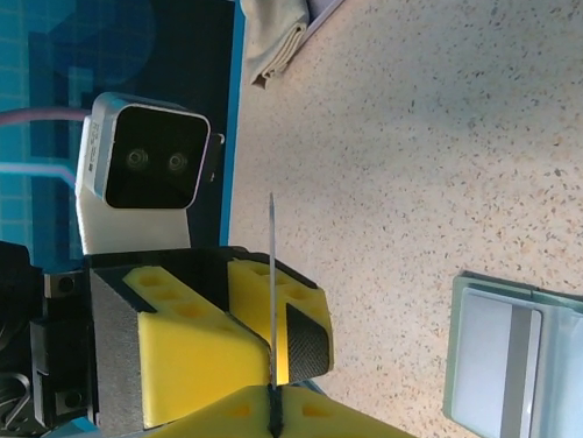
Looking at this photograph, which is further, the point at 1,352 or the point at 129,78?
the point at 129,78

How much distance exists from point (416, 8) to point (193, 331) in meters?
0.34

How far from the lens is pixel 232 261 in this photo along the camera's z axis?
7.52 inches

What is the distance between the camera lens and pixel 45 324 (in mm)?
161

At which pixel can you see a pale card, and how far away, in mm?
(502, 365), 282 mm

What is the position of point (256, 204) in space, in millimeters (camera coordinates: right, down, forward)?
(-50, -20, 647)

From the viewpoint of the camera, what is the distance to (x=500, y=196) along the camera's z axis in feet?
0.98

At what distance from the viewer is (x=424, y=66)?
36.2 centimetres

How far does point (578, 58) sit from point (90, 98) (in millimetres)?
637

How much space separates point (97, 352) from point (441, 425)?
28.0 cm

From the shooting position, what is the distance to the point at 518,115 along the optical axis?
0.950 feet

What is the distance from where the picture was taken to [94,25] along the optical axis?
26.38 inches

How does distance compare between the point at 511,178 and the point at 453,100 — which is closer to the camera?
the point at 511,178

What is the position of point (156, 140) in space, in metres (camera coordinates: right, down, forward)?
(-0.055, -0.032, 0.184)

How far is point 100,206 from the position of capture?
7.33 inches

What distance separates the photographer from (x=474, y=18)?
32.1cm

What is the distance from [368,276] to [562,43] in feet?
0.76

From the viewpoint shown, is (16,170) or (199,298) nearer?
(199,298)
